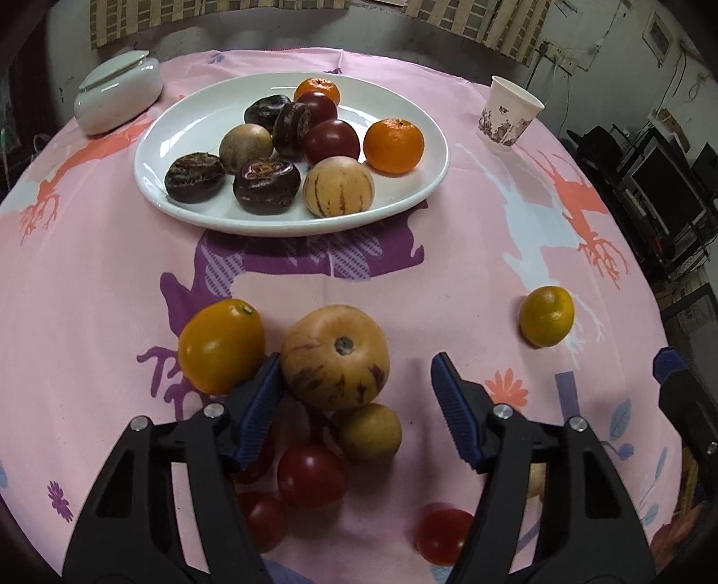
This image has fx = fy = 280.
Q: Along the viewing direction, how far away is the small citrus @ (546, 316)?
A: 13.7 cm
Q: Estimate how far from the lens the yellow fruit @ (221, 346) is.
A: 9.2 cm
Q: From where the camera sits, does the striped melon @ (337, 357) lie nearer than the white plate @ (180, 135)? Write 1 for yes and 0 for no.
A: 1
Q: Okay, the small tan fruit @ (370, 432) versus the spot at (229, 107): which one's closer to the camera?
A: the small tan fruit @ (370, 432)
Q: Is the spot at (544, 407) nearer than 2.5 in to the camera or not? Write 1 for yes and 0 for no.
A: 0
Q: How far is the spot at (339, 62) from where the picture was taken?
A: 32.4 cm
